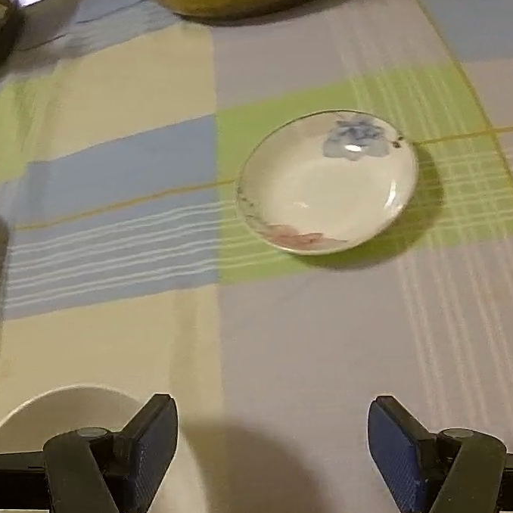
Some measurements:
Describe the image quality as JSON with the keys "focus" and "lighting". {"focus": "slightly soft", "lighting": "indoor, with soft shadows"}
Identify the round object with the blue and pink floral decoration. It is a small, shallow white dish or bowl.
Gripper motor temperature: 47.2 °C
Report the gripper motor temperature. 47.2 °C
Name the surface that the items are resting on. A checked tablecloth
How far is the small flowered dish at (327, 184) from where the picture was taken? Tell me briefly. The camera is separated from the small flowered dish at (327, 184) by 32.0 cm.
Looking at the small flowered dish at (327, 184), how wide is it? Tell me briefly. The estimated width of the small flowered dish at (327, 184) is 9.9 cm.
